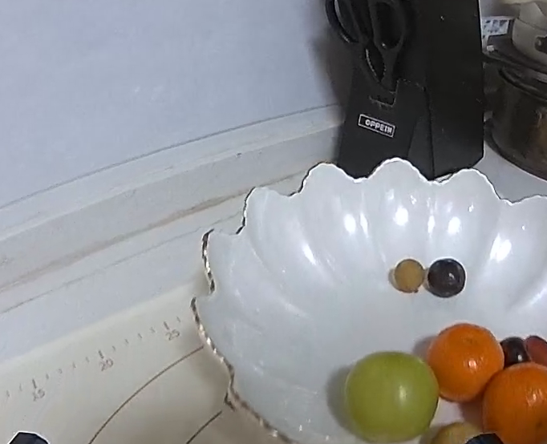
Measure the straight-line distance from the spot at pixel column 179, row 280 to the spot at pixel column 123, row 421. Report lengths in cm. Digits only. -> 13.3
If you stretched a string from the spot at pixel column 43, row 99 straight to the spot at pixel column 10, row 46, how long would it be in cm? Digits only. -> 5.1
How far is the spot at pixel column 43, row 99 from where the picture was taken in cm? Digits only. -> 34.0
Give the depth of the spot at pixel column 314, row 386 relative to the camera. Report lengths in cm. Digits only. -> 26.8
